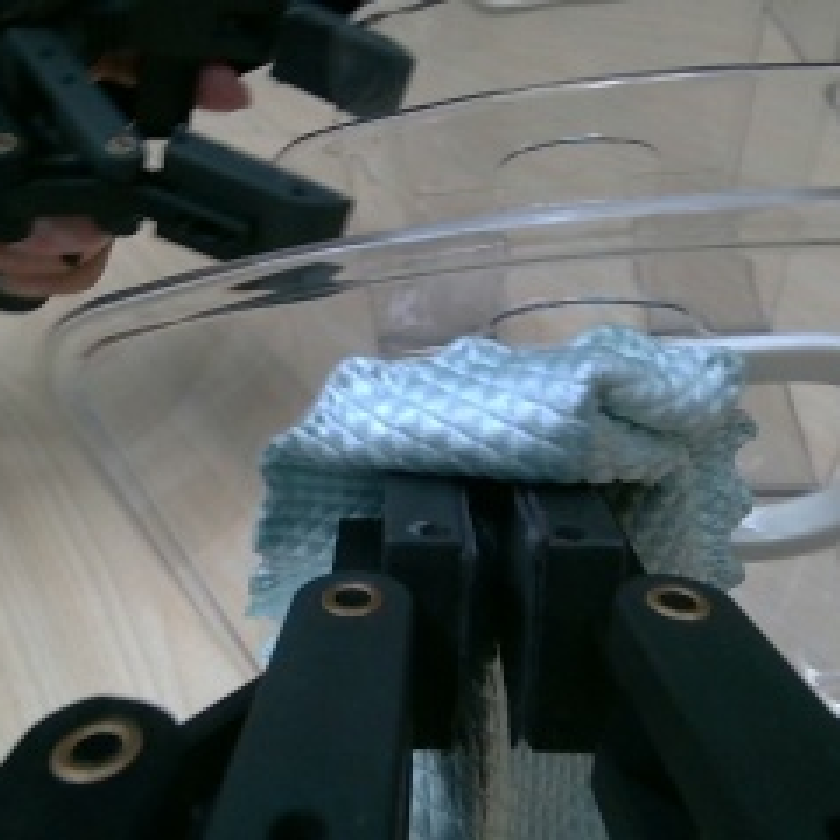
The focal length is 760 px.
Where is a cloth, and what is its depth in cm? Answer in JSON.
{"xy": [530, 411], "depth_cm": 8.6}
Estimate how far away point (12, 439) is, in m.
0.299
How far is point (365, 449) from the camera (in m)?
0.094
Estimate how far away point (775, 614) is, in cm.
20.2
